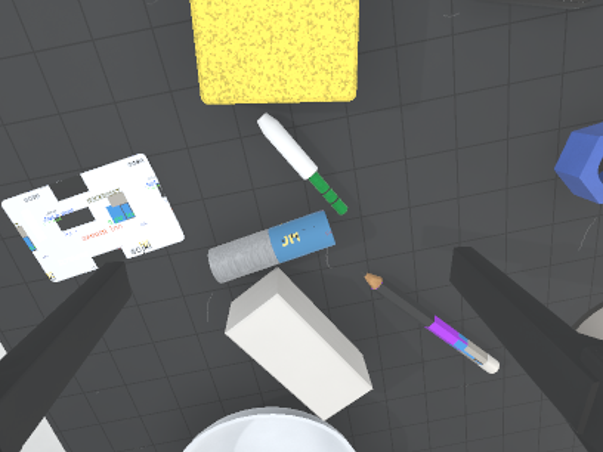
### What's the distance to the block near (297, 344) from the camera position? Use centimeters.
That's 21 cm.

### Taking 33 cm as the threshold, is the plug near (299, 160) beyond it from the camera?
No

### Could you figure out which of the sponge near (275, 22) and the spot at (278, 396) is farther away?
The spot at (278, 396) is deeper.

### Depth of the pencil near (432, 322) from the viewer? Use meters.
That's 0.24 m.

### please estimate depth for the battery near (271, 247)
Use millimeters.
Around 207 mm.

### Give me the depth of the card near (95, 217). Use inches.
Close to 8 in.

